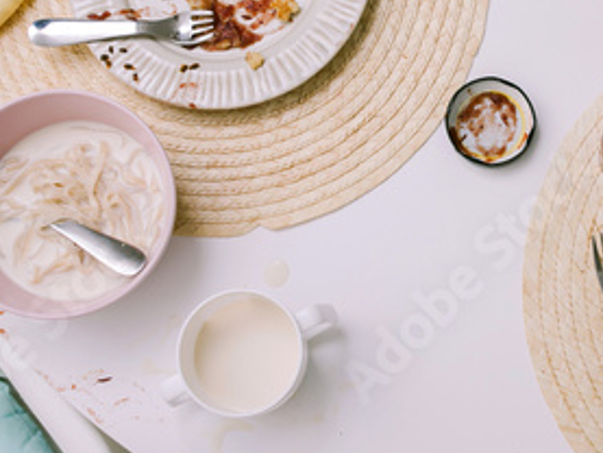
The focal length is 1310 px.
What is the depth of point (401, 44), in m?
0.97
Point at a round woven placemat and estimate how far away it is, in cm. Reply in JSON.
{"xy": [399, 9], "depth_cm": 97.3}
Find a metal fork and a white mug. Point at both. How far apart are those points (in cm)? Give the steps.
Metal fork: pixel (122, 29), depth: about 94.0 cm
White mug: pixel (244, 353), depth: about 89.4 cm
Difference in the image plane: about 24.1 cm
Depth difference = 94.0 - 89.4 = 4.6 cm
Straight-line distance = sqrt(difference in the image plane^2 + depth difference^2) = sqrt(24.1^2 + 4.6^2) = 24.5 cm
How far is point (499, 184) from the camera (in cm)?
94.0
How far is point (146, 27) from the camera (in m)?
0.94
